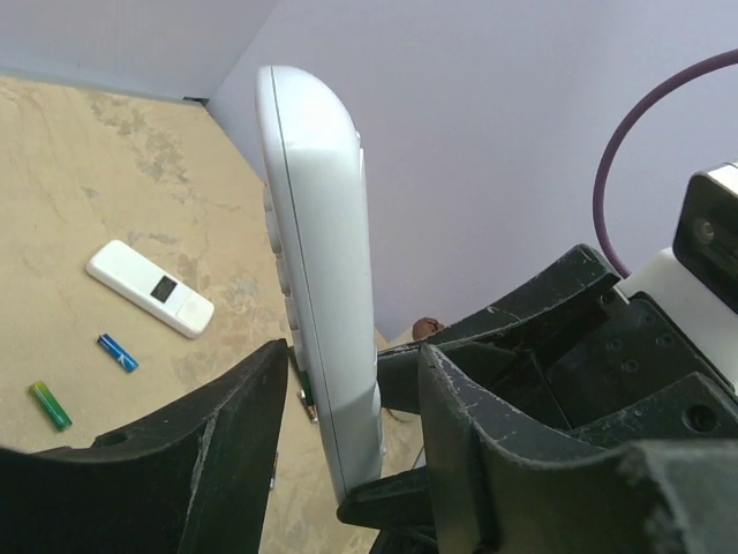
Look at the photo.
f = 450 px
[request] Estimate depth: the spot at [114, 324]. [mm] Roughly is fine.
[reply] 441 mm.
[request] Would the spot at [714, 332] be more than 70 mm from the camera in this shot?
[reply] Yes.
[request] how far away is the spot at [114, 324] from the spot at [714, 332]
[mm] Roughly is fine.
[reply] 473 mm.
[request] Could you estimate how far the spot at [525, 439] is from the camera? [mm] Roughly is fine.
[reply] 76 mm.
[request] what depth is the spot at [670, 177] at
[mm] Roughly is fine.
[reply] 612 mm.
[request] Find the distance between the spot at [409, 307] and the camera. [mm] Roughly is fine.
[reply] 817 mm.
